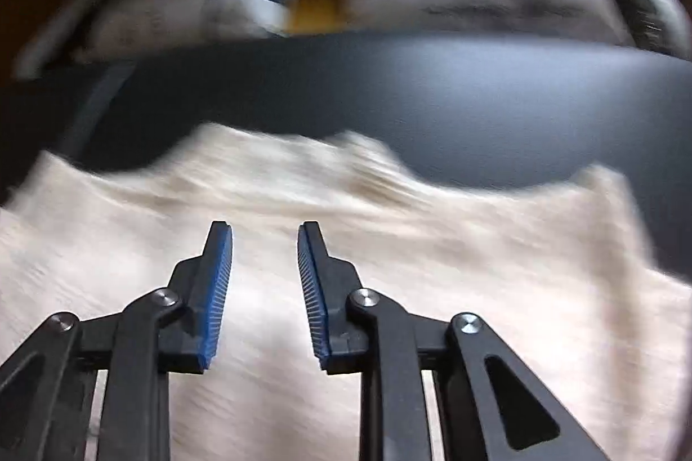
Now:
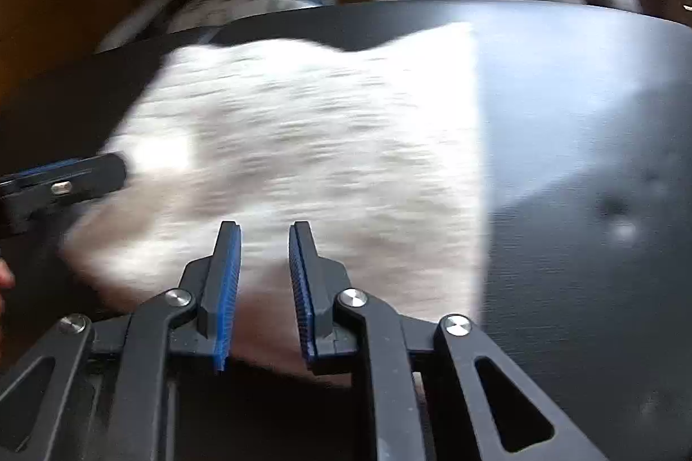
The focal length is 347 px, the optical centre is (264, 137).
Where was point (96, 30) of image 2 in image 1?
[28, 27]
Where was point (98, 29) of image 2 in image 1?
[31, 26]
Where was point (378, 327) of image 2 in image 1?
on the gripper
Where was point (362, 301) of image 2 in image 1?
on the gripper
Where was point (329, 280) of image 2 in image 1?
on the gripper
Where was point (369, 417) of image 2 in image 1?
on the gripper
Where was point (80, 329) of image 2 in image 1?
on the gripper
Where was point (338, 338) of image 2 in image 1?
on the gripper
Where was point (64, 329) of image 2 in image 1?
on the gripper
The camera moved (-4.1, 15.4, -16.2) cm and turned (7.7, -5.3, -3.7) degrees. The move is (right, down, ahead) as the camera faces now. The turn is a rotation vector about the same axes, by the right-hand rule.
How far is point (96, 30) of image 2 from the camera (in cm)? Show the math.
In image 1: (28, 27)
Lens distortion: too large to triangulate
Depth ~ 140.2 cm
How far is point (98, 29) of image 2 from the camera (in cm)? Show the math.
In image 1: (31, 26)
Lens distortion: too large to triangulate
Depth ~ 141.3 cm
